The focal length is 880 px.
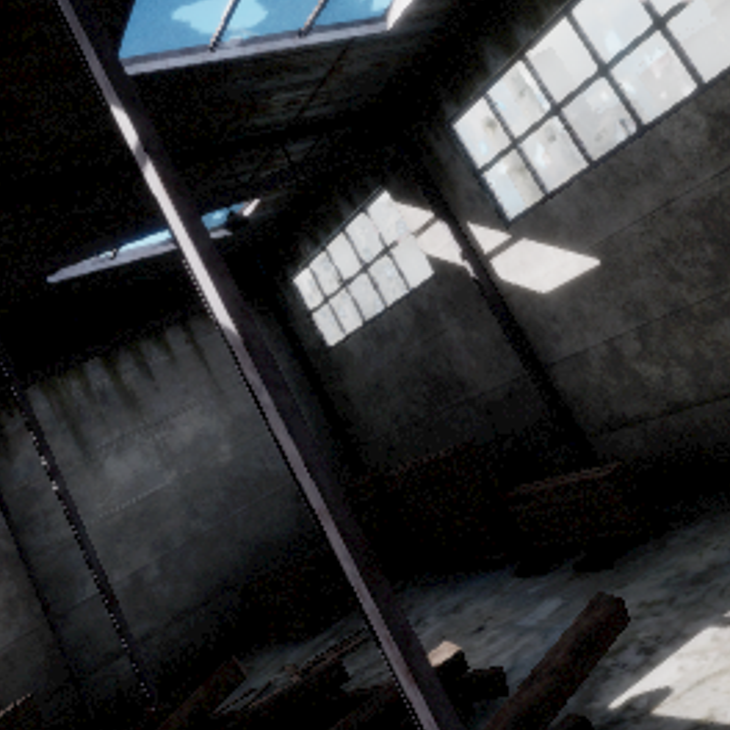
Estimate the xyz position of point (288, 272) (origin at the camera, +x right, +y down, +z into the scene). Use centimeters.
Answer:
(-195, -245, 2175)

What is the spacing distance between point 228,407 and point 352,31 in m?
11.6

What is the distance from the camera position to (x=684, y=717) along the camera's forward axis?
27.2 ft

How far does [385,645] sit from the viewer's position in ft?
16.4

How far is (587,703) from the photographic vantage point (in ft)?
31.0

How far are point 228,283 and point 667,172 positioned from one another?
880cm

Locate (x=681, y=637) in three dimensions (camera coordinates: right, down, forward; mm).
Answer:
(3078, 2562, 9774)

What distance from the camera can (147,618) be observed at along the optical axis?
65.5ft

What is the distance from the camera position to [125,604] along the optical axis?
19.8 meters

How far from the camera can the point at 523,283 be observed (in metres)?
15.2

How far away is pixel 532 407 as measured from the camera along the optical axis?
650 inches

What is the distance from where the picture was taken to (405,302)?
18.3 metres

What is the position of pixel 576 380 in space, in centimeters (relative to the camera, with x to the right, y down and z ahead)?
(340, 8, 1525)

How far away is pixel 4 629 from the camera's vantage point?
18.7 metres
